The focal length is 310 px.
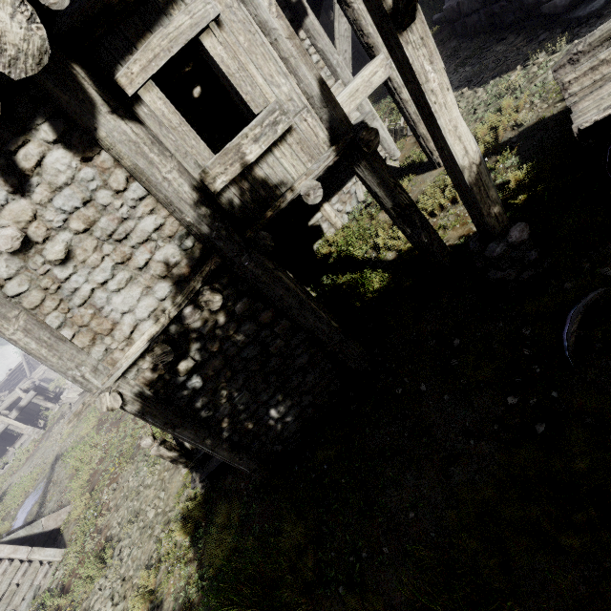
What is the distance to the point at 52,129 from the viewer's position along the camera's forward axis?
10.8 feet

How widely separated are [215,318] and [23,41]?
3208 millimetres

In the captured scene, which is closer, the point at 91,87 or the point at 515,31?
the point at 91,87

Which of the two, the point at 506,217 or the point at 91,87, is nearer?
the point at 91,87

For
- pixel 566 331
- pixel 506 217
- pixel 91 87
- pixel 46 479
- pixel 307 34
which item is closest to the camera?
pixel 91 87

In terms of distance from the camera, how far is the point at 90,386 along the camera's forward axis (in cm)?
419

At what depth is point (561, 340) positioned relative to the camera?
136 inches

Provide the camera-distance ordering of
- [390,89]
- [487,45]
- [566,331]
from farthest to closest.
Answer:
1. [487,45]
2. [390,89]
3. [566,331]

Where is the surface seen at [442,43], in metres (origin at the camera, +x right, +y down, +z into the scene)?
(4.99, -9.55, 11.13)

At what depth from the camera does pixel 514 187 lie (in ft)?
18.0

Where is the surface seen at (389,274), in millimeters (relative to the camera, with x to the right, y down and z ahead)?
(1765, -655, 6453)

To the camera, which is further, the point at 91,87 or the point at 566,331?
the point at 566,331

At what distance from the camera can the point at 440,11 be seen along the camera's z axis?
42.2 ft

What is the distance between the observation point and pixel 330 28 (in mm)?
14141

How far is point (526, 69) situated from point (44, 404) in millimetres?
36743

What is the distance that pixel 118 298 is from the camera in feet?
13.2

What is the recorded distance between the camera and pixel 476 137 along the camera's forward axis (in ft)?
22.0

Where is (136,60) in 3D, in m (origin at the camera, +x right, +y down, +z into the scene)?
(-1.83, -2.65, 3.31)

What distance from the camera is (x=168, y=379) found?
15.0ft

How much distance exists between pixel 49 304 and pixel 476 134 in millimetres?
8403

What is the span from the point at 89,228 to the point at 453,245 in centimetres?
578

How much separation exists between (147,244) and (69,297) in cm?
119

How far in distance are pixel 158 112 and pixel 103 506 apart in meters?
12.3
